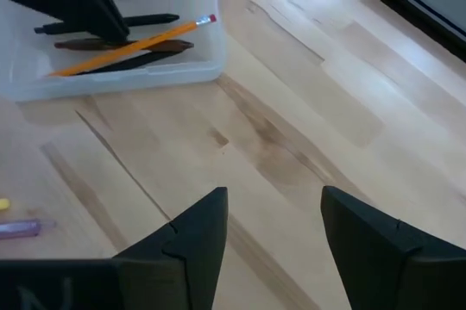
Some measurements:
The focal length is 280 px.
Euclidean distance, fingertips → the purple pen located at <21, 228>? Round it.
The gap is 24 centimetres.

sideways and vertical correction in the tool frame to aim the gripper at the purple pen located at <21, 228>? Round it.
It's 21 centimetres to the left and 8 centimetres down.

